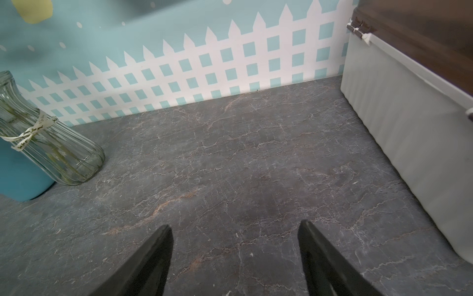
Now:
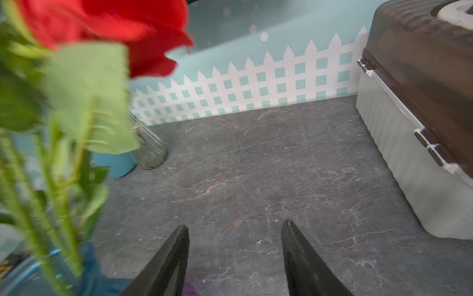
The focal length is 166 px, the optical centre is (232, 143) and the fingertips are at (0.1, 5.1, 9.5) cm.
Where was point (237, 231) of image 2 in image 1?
[194, 278]
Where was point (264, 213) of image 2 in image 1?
[234, 244]
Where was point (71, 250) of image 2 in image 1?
out of view
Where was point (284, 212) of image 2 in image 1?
[263, 239]
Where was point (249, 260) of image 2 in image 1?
out of view
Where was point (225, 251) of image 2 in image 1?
out of view
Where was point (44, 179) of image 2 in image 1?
out of view
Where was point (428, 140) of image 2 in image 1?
out of view
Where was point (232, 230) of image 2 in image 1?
[188, 275]
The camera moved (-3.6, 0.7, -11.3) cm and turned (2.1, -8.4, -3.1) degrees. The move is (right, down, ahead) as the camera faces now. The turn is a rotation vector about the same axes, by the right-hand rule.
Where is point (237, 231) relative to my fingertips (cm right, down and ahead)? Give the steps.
Match in image 1: (194, 278)
Lens distortion: small
With the camera's turn undone = (194, 278) rotated by (-2.1, 8.4, 3.1) degrees = (211, 283)
Parallax in y = 283 − 231 = 52 px
Pixels from centre = 283 − 143 = 140 px
Depth = (focal length × move down − pixels from centre × move ahead) ÷ parallax = (166 × 0.7 − 140 × (-11.3)) ÷ 52 = (116.2 − (-1582)) ÷ 52 = 1698.2 ÷ 52 = 32.7 cm
Right of the camera ≈ 0.9 cm
Down from the camera ≈ 16.3 cm
Offset = (right, down, depth) − fingertips = (0.9, 16.3, 32.7) − (0.1, 5.1, 9.5) = (0.8, 11.2, 23.2) cm
If I closed now, would that point be between the fingertips? no
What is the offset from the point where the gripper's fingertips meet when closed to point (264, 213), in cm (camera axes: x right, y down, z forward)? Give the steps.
Match in image 1: (234, 244)
Lens distortion: small
With the camera's turn undone = (234, 244) rotated by (-2.1, 8.4, 3.1) degrees = (253, 254)
Parallax in y = 254 − 213 = 41 px
Pixels from centre = 254 − 143 = 111 px
Depth = (focal length × move down − pixels from centre × move ahead) ÷ parallax = (166 × 0.7 − 111 × (-11.3)) ÷ 41 = (116.2 − (-1254.3)) ÷ 41 = 1370.5 ÷ 41 = 33.4 cm
Right of the camera ≈ 6.4 cm
Down from the camera ≈ 13.2 cm
Offset = (right, down, depth) − fingertips = (6.4, 13.2, 33.4) − (0.1, 5.1, 9.5) = (6.3, 8.1, 23.9) cm
If I closed now, would that point be between the fingertips? no
